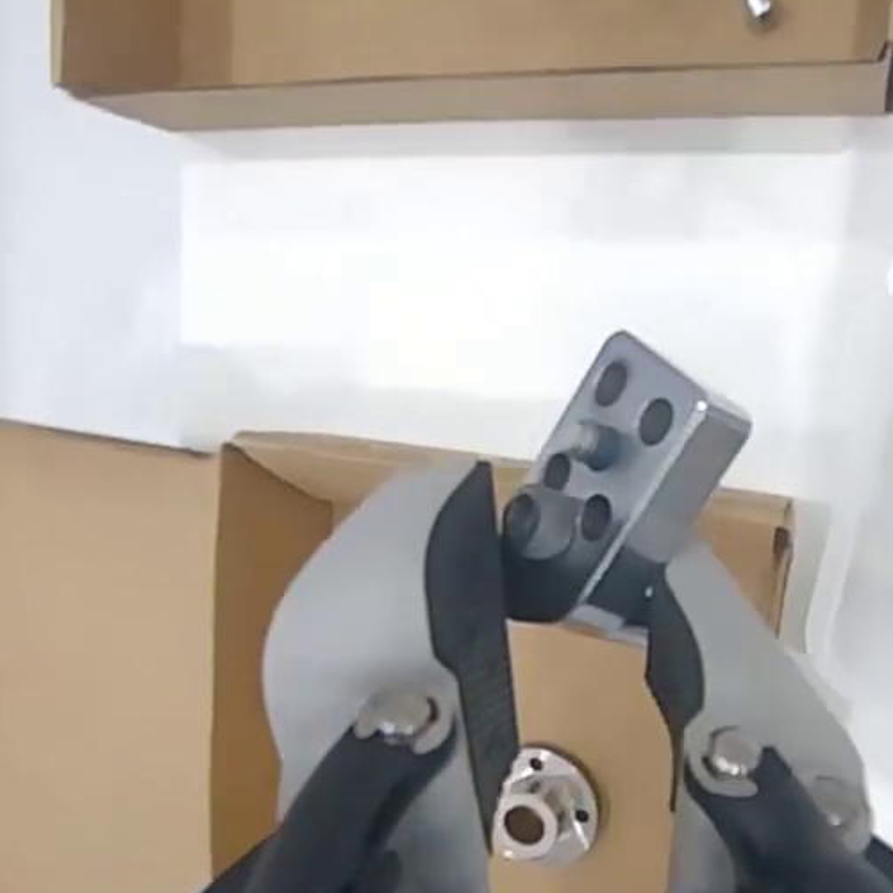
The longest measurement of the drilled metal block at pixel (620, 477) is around 0.042 meters.
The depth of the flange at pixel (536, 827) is 0.376 meters.
